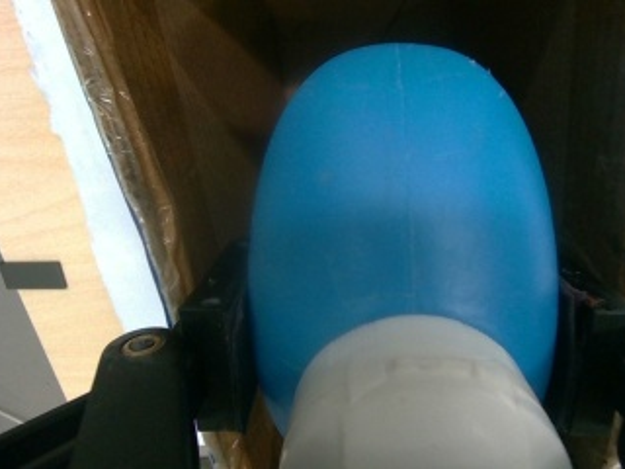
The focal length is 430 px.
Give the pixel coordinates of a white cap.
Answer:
(420, 405)

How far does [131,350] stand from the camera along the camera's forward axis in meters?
0.07

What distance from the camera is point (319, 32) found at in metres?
0.22

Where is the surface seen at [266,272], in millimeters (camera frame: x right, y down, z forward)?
(-8, 7, 78)

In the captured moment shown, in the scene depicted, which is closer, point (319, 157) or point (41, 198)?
point (319, 157)

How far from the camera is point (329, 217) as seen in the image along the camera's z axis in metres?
0.07

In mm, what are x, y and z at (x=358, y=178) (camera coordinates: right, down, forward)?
(8, -9, 71)

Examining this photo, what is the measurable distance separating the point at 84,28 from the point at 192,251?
4.2cm

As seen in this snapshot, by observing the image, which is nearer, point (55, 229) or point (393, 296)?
point (393, 296)

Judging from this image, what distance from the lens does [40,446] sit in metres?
0.07

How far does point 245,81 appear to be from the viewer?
16.0 centimetres

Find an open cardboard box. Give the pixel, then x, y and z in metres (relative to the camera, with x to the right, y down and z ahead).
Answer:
(127, 147), at (-0.035, -0.017, 0.084)

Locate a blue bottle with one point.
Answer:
[401,225]

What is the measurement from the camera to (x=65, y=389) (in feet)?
1.19

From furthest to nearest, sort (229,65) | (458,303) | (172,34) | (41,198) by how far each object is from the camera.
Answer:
(41,198), (229,65), (172,34), (458,303)

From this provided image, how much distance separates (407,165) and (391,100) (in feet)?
0.04

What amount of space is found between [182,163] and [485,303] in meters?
0.07

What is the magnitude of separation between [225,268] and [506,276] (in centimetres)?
5.2

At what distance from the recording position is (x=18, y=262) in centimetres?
32.1

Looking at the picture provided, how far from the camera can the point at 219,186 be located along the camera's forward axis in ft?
0.41
